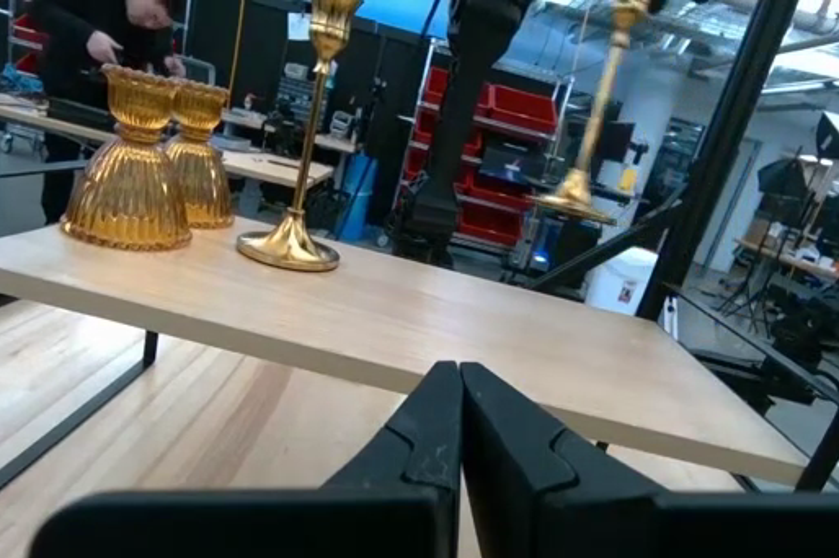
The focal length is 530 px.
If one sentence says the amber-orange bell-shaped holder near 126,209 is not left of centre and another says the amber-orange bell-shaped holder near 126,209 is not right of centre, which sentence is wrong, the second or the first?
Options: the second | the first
the first
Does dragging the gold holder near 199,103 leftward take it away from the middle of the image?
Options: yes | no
yes
